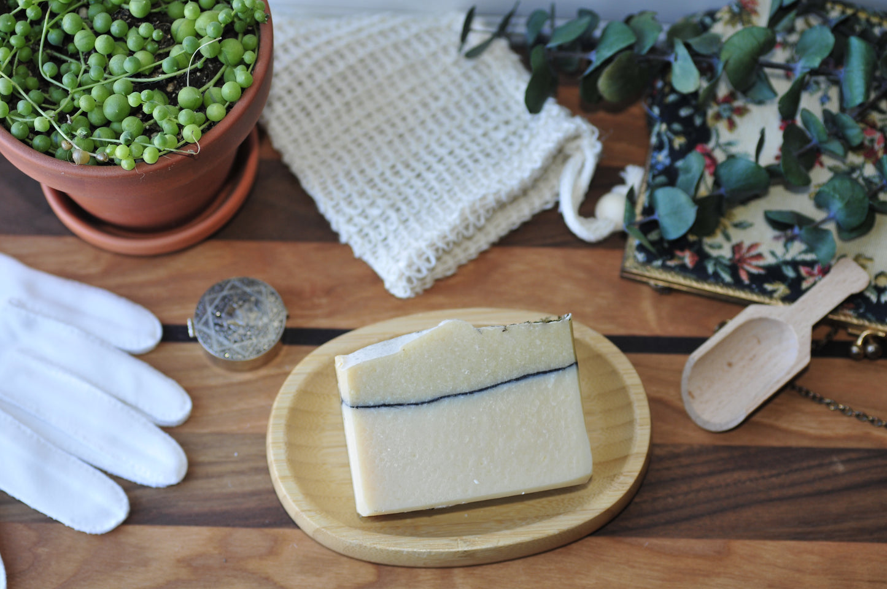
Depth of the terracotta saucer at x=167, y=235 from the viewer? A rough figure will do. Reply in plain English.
Its depth is about 38 cm.

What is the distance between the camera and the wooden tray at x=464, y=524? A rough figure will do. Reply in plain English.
Roughly 36 cm.

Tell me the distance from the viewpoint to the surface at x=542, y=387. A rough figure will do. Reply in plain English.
That's 35 cm.

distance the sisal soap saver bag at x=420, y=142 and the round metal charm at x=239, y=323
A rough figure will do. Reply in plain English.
It's about 10 cm.

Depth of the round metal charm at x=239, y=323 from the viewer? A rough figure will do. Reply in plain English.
38 cm, roughly.

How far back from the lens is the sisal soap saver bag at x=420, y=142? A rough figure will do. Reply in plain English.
The depth is 41 cm.

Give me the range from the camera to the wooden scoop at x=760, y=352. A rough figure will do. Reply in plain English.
Roughly 38 cm.

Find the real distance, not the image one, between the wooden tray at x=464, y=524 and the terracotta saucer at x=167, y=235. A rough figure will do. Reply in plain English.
Just about 15 cm.

